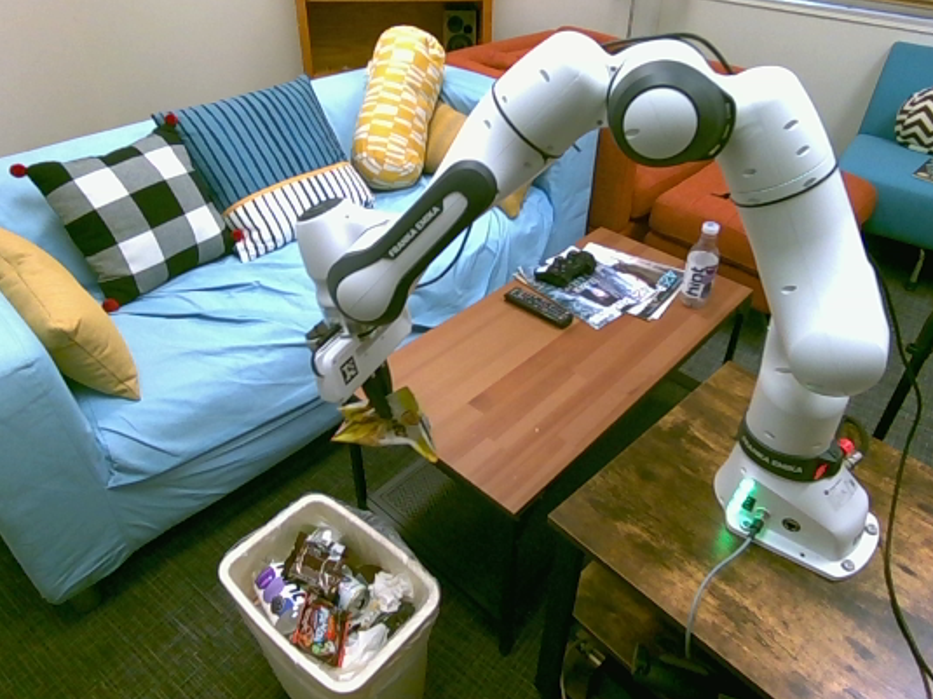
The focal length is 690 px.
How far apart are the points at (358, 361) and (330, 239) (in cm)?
18.6
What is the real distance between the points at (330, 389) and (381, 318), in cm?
17.1
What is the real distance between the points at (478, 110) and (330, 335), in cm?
37.1
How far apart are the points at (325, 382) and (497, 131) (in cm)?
42.0
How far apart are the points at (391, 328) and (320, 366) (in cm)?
14.9
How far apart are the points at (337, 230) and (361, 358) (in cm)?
19.5
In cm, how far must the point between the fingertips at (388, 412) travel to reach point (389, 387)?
4.4
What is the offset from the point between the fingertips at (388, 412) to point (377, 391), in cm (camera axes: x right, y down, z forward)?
-1.0, -3.8, -4.4
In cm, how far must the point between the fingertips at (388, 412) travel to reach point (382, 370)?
7.7
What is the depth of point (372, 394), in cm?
105.4
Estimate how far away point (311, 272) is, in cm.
93.8
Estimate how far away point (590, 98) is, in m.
0.744
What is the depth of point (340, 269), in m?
0.834
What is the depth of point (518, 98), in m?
0.752
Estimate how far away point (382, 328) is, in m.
1.039
